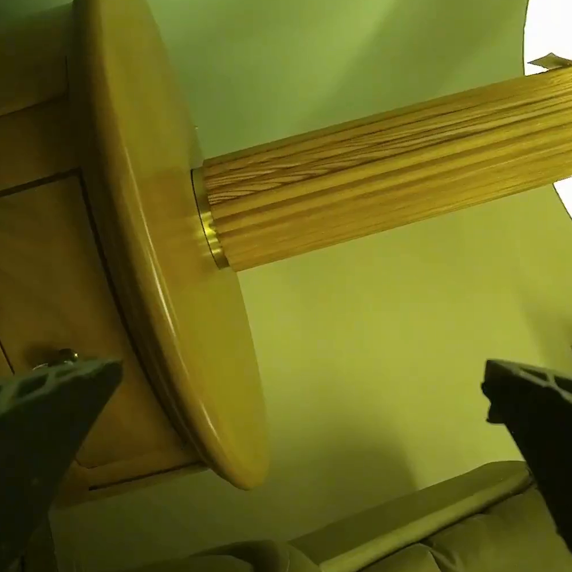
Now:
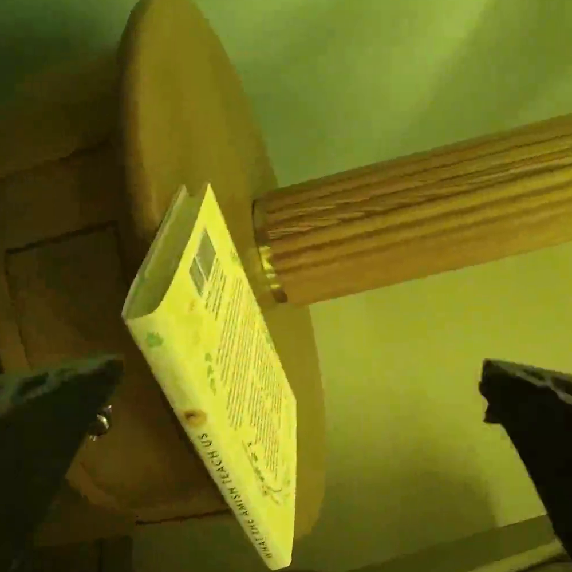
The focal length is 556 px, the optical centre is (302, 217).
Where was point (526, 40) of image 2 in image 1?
[434, 26]
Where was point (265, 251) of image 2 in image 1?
[207, 217]
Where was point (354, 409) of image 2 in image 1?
[276, 387]
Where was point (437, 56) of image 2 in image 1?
[352, 39]
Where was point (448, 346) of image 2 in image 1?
[363, 321]
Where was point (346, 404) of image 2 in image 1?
[268, 383]
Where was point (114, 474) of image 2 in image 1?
hidden
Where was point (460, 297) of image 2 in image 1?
[373, 274]
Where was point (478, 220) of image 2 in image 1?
[407, 181]
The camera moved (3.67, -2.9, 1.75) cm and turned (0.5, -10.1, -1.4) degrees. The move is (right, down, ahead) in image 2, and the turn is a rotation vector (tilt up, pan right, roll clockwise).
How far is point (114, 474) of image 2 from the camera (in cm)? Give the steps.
Same point in image 1: hidden, so can't triangulate
Depth ~ 35.0 cm
